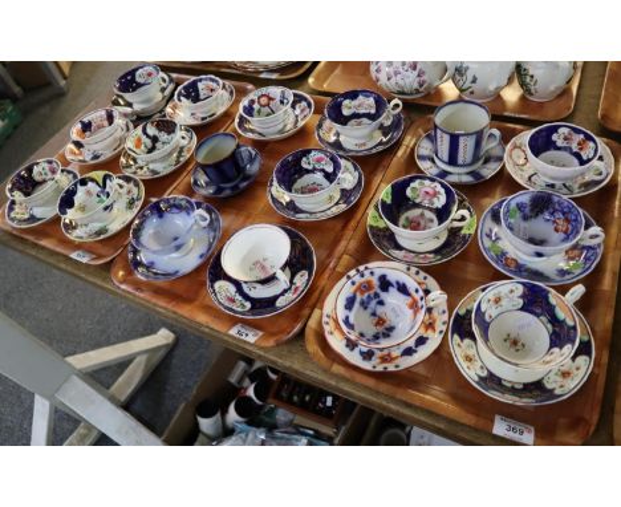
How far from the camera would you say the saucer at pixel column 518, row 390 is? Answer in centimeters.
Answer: 70.4 centimeters.
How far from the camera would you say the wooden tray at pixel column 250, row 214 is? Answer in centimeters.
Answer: 94.7 centimeters.
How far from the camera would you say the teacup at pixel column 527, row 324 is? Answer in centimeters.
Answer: 73.8 centimeters.
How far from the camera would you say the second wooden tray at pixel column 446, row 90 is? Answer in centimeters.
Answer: 102.6 centimeters.
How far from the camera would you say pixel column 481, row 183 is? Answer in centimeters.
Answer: 89.8 centimeters.
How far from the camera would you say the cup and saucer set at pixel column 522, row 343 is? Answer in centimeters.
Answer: 73.9 centimeters.
